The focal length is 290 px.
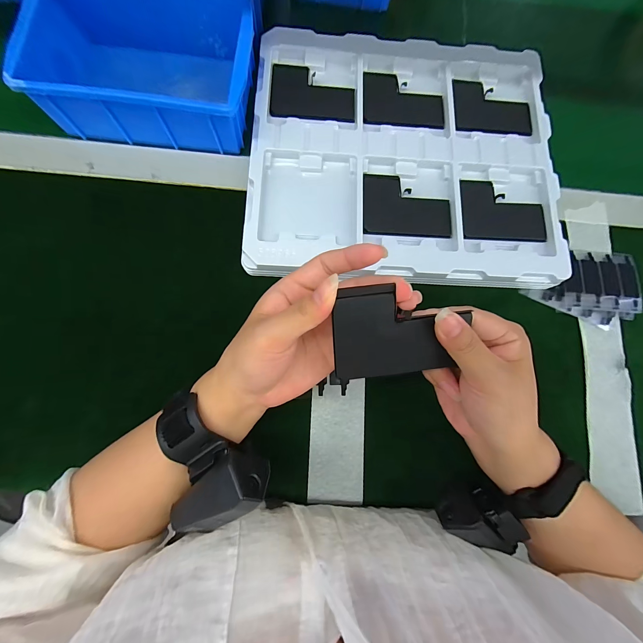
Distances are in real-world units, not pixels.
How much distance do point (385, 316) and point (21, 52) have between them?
0.411 metres

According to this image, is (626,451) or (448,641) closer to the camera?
(448,641)

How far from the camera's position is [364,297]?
0.572ft

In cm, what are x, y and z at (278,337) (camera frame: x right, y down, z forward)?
(-2.6, 1.0, 17.6)

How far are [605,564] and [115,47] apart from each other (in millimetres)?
679

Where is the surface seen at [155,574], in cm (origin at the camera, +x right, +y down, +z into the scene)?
(-10.5, 15.9, 18.3)

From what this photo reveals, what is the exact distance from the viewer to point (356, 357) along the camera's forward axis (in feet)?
0.631

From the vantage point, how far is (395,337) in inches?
7.33

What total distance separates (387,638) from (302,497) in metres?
0.119

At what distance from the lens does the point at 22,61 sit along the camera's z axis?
270 mm

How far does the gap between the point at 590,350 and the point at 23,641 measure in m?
0.482

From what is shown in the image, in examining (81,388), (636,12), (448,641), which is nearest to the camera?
(448,641)

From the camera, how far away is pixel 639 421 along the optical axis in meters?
0.297

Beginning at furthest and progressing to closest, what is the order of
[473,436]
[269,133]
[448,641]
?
[269,133] > [473,436] > [448,641]

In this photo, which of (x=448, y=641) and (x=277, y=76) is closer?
(x=448, y=641)

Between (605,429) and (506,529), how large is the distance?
17.8 cm

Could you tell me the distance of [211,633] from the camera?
15.7 centimetres

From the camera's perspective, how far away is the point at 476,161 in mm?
308

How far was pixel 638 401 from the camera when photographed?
0.299m

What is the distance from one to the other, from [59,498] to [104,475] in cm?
2.9

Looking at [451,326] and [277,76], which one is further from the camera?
[277,76]

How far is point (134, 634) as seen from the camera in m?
0.148

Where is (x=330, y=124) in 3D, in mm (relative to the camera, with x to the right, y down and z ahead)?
(9, -210, 310)
